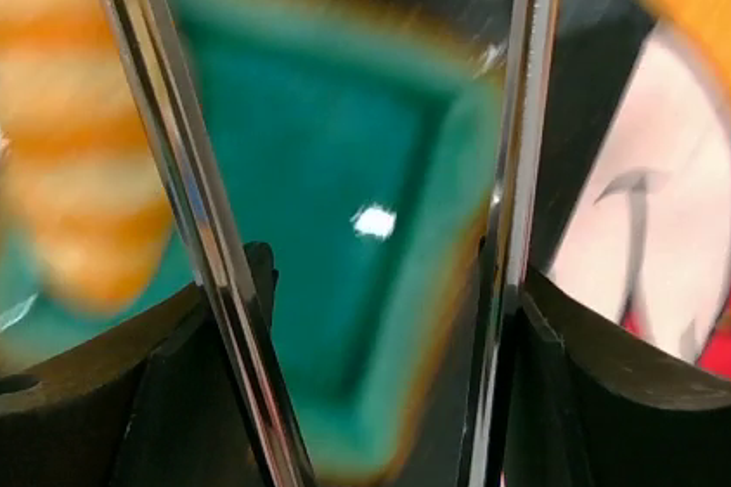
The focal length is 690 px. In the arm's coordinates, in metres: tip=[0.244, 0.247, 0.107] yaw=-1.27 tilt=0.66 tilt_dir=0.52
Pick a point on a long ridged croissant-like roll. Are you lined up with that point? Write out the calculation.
Long ridged croissant-like roll: pixel (78, 184)
Where the gripper would land if it went straight down: (419, 179)
Error right in the image: about -0.089 m
Error up in the image: about 0.006 m
Image right, in the arm's axes = (cos(yaw), sin(yaw)) = (cos(-1.27), sin(-1.27)) = (0.296, -0.955)
Image up, in the arm's axes = (-sin(yaw), cos(yaw)) = (0.955, 0.296)
Move = error right * image right + error up * image up = -0.089 * (0.296, -0.955) + 0.006 * (0.955, 0.296) = (-0.021, 0.087) m
New position = tip + move = (0.244, 0.247) + (-0.021, 0.087) = (0.223, 0.334) m
Length of the move = sqrt((-0.021)^2 + 0.087^2) = 0.089 m
Lined up (within 0.02 m)? 0.089 >= 0.02, so no
